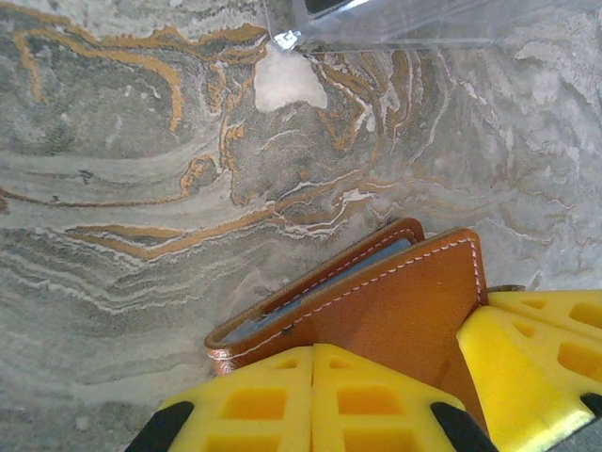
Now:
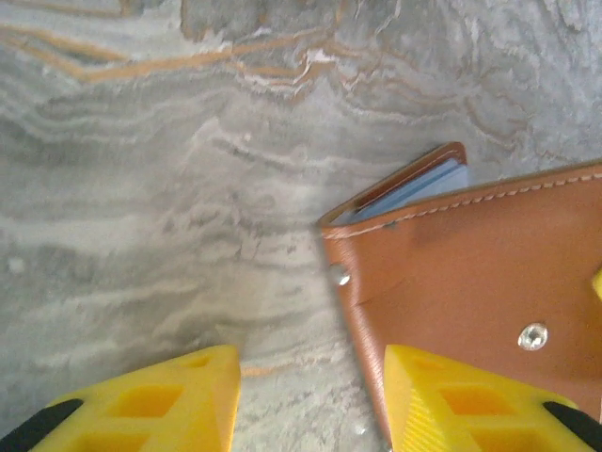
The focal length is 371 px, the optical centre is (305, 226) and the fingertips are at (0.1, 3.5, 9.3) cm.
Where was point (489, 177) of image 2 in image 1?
[524, 273]
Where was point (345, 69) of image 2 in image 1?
[379, 202]
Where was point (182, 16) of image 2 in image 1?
[232, 186]
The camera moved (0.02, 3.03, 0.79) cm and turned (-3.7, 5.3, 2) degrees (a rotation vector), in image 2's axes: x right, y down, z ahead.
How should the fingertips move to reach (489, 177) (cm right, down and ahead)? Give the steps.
In image 1: (524, 273)
Lens distortion: small
Corrected for the turn = (524, 273) rotated by (3.7, -5.3, -2) degrees = (480, 240)
Disparity in y = 240 - 177 = 63 px
Pixels from centre = 240 - 226 = 14 px
Depth = (focal length * move down - pixels from centre * move ahead) / disparity = (371 * 3.03 - 14 * 0.79) / 63 = (1124.13 - 11.06) / 63 = 1113.07 / 63 = 17.7 cm
Right of the camera = (x - centre x) * depth / focal length = (489 - 305) * 17.7 / 371 = 8.8 cm
Down from the camera = (y - centre y) * depth / focal length = (177 - 226) * 17.7 / 371 = -2.3 cm
From the fingertips = (right, down, depth) - fingertips = (8.8, -2.3, 17.7) - (0.1, 3.5, 9.3) = (8.7, -5.8, 8.4) cm
Between the fingers? no
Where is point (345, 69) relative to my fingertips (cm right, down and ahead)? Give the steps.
In image 1: (379, 202)
Lens distortion: small
Corrected for the turn = (379, 202) rotated by (3.7, -5.3, -2) degrees = (343, 176)
Disparity in y = 176 - 69 = 107 px
Pixels from centre = 176 - 226 = -50 px
Depth = (focal length * move down - pixels from centre * move ahead) / disparity = (371 * 3.03 - (-50) * 0.79) / 107 = (1124.13 - (-39.5)) / 107 = 1163.63 / 107 = 10.9 cm
Right of the camera = (x - centre x) * depth / focal length = (345 - 305) * 10.9 / 371 = 1.2 cm
Down from the camera = (y - centre y) * depth / focal length = (69 - 226) * 10.9 / 371 = -4.6 cm
From the fingertips = (right, down, depth) - fingertips = (1.2, -4.6, 10.9) - (0.1, 3.5, 9.3) = (1.1, -8.1, 1.6) cm
Between the fingers? no
